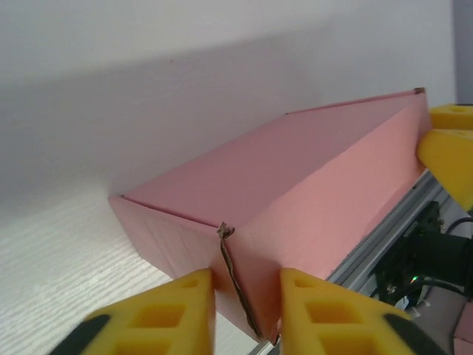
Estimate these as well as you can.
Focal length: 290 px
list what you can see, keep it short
pink box, yellow gripper fingers, pale surface, dark clutter at right
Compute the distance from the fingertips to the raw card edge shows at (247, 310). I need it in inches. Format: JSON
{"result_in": 0.4}
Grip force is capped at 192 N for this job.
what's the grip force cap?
192 N
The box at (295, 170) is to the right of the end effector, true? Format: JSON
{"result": true}
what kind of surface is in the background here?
a plain pale, whitish surface
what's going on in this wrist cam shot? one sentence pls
A pink box with worn corners sits on a pale surface, with yellow gripper fingers close to it at the bottom and more yellow parts at the right.
